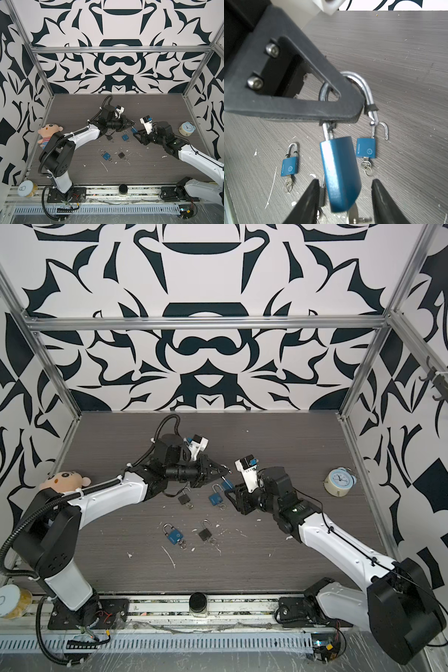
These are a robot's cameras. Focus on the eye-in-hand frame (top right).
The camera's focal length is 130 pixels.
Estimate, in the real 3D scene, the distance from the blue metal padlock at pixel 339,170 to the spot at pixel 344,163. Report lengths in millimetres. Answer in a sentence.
A string stretched from the blue metal padlock at pixel 339,170 to the spot at pixel 344,163 would measure 4 millimetres.

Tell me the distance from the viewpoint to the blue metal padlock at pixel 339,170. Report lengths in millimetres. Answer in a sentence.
The scene depth at the blue metal padlock at pixel 339,170 is 73 millimetres.

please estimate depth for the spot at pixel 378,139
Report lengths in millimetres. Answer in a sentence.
In this image, the depth of the spot at pixel 378,139 is roughly 246 millimetres.

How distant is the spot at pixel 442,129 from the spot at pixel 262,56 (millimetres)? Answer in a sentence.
Taking depth into account, the spot at pixel 262,56 and the spot at pixel 442,129 are 272 millimetres apart.

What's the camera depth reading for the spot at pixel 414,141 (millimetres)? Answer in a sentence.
Measured from the camera, the spot at pixel 414,141 is 217 millimetres away.

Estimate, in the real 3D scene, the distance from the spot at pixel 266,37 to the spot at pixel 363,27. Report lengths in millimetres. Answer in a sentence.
A string stretched from the spot at pixel 266,37 to the spot at pixel 363,27 would measure 469 millimetres.

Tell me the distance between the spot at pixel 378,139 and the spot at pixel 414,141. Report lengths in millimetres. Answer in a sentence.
From the spot at pixel 378,139 to the spot at pixel 414,141 it is 64 millimetres.

